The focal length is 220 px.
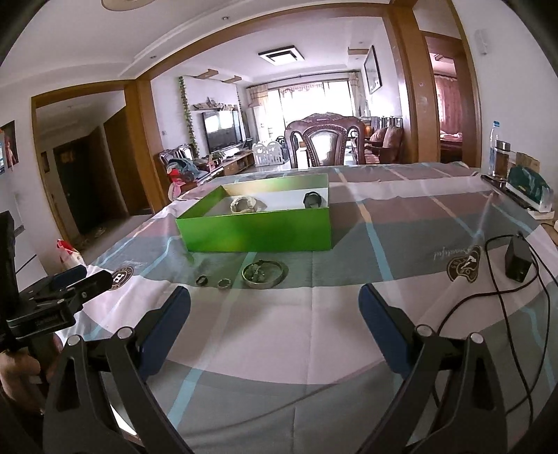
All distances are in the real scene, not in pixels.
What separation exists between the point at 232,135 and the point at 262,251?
5.390m

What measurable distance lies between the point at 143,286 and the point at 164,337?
309mm

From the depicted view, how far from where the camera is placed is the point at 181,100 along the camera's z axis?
334.7 centimetres

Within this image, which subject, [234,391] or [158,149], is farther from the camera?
[158,149]

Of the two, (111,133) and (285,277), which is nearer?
(285,277)

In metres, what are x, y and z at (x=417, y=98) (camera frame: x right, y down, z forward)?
(1.440, -1.311, 1.532)

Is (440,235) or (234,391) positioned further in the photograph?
(440,235)

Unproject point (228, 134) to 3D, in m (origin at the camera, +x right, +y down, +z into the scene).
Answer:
(-1.185, -2.313, 4.933)

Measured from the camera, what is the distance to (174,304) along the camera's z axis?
0.301 ft

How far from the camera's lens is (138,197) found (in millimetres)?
3429

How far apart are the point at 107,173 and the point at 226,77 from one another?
351.0cm

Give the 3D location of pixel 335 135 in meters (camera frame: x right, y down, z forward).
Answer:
(0.317, -0.494, 1.052)

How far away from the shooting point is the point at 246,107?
18.185ft

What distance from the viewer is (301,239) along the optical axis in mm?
330

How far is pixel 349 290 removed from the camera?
9.89 inches

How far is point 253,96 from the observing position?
212.42 inches

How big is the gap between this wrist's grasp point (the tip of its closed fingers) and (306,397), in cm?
11.4

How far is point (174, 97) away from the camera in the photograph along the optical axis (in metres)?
3.145

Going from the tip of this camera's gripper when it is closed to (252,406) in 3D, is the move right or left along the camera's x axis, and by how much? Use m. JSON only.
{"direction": "left", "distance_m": 0.022}

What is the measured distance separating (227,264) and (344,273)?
0.184 meters

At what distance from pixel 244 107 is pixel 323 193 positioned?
6165mm

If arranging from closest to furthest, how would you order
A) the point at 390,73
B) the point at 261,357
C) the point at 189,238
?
1. the point at 261,357
2. the point at 189,238
3. the point at 390,73

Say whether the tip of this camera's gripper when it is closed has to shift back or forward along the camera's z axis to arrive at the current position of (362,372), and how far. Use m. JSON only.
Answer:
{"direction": "forward", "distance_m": 0.023}

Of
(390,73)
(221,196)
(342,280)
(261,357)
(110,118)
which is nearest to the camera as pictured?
(261,357)

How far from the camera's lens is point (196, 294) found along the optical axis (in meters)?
0.288

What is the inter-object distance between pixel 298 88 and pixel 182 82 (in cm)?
324.7

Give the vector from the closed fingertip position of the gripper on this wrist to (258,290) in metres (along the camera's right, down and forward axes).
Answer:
(-0.026, 0.049, 0.151)
